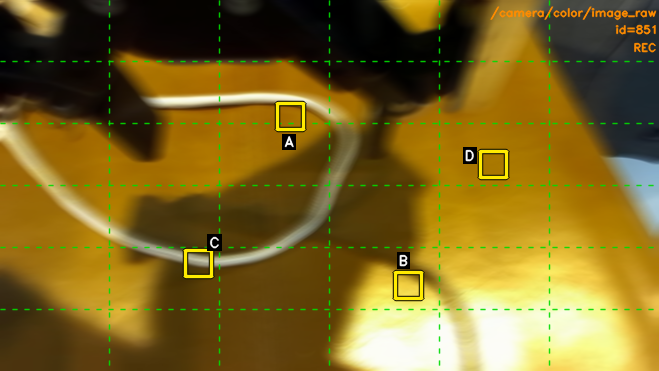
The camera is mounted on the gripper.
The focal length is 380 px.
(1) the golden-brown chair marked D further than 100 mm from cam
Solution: yes
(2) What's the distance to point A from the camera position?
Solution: 243 mm
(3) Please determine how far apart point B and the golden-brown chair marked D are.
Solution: 93 mm
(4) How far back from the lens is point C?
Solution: 197 mm
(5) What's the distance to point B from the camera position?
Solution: 198 mm
